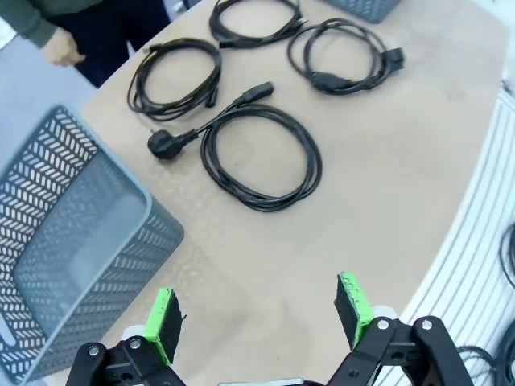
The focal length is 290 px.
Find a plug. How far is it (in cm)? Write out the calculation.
Position in the image: (165, 146)
Edges: (172, 135), (172, 158)
Size in pixels = 158 − 135 = 23 px
Real size ≈ 3.1 cm
Distance from the camera = focal length × real size / size in pixels = 290 × 3.1 / 23 = 39.1 cm
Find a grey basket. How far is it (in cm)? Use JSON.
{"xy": [86, 236], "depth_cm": 36.7}
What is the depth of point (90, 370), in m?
0.07
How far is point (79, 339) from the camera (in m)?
0.27
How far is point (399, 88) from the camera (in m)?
0.40
